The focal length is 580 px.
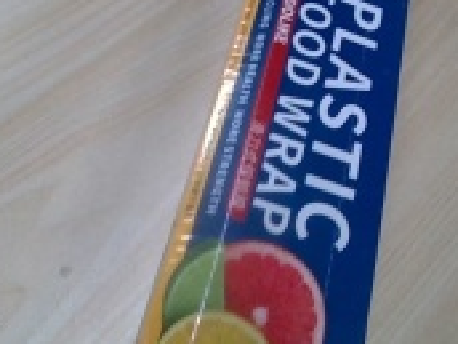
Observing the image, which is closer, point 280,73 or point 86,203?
point 280,73

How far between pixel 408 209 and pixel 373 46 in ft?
0.214

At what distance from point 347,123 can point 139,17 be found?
11.1 centimetres

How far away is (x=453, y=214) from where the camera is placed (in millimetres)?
213

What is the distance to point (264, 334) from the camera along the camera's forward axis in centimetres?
13.1

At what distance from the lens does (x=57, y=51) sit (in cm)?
22.0

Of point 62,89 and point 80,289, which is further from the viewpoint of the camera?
point 62,89

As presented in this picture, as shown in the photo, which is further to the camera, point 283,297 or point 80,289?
point 80,289

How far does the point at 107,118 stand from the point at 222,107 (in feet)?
0.219

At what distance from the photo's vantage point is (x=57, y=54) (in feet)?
0.719

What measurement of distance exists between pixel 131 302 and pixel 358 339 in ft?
0.248

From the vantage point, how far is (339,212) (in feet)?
0.488

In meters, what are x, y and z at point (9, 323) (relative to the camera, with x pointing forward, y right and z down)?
(0.172, -0.067, 0.046)

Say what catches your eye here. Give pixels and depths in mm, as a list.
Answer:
- box (307, 166): 152 mm

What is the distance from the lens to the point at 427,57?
246mm

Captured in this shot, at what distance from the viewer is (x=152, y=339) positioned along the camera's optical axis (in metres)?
0.127

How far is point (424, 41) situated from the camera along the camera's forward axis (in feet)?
0.819

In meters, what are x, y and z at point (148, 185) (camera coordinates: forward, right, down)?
(0.200, -0.028, 0.005)
